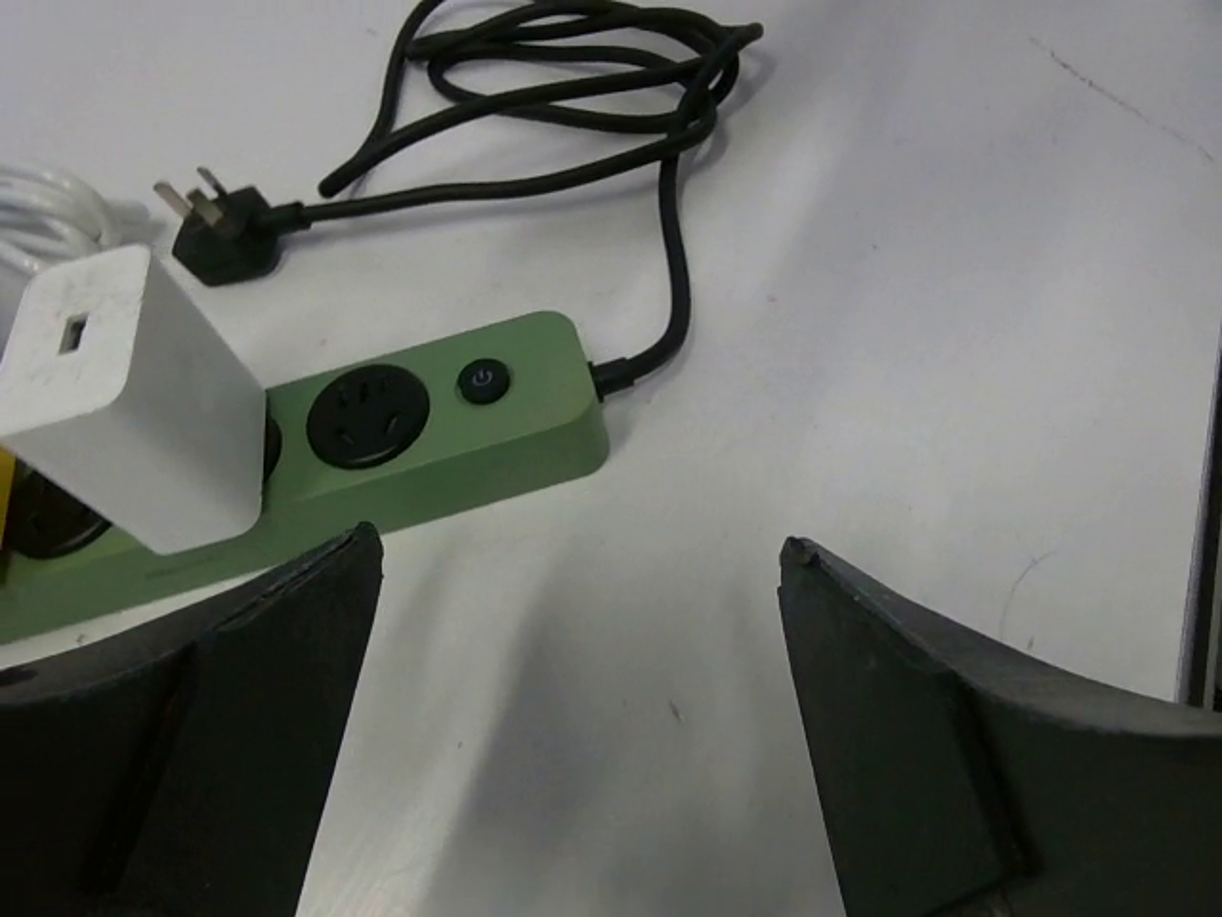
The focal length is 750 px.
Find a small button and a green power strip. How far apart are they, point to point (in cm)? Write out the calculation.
Small button: pixel (485, 377), depth: about 22.0 cm
Green power strip: pixel (524, 434), depth: about 21.1 cm
Offset across the image: about 2.1 cm
Depth offset = 22.0 - 21.1 = 0.9 cm
Straight-line distance = sqrt(offset across the image^2 + depth offset^2) = sqrt(2.1^2 + 0.9^2) = 2.3 cm
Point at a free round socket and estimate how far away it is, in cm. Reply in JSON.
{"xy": [371, 411], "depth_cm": 21.7}
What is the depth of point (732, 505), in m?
0.22
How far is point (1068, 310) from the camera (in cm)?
24.6
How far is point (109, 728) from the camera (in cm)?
7.0
